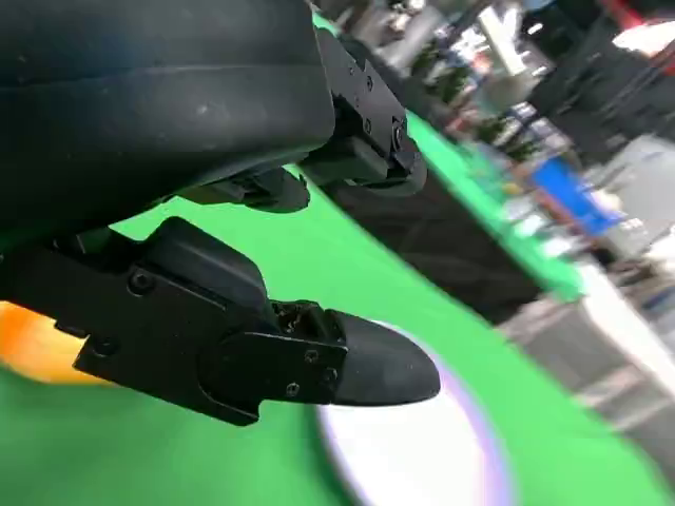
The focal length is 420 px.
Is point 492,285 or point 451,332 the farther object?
point 492,285

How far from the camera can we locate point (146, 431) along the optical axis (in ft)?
0.710

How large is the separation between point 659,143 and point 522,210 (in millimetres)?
913

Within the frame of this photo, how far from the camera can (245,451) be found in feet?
0.802

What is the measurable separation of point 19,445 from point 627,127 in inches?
108.26

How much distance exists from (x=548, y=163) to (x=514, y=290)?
361 millimetres

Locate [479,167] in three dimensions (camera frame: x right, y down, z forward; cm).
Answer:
(44.0, -28.4, 134.2)

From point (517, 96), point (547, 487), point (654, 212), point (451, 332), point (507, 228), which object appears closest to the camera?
point (547, 487)

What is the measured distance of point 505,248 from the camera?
1047mm

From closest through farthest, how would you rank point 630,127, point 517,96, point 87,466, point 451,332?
1. point 87,466
2. point 451,332
3. point 517,96
4. point 630,127

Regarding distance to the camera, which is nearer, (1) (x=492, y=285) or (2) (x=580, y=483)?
(2) (x=580, y=483)

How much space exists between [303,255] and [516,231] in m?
0.764

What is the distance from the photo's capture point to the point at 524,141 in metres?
2.571

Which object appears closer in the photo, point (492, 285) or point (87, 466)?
point (87, 466)

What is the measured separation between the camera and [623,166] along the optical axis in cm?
158.9

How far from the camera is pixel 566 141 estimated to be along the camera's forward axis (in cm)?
243.0

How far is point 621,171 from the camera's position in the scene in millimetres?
1573

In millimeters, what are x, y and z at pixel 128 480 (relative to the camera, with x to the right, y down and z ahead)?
(-102, 108, 195)

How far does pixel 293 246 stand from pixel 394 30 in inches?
50.90

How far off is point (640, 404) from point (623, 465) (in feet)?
3.018

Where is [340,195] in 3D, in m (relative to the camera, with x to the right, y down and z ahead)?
(-0.008, -0.152, 1.070)

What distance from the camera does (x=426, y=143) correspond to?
104.1 cm

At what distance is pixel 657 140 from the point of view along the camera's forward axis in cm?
156.6
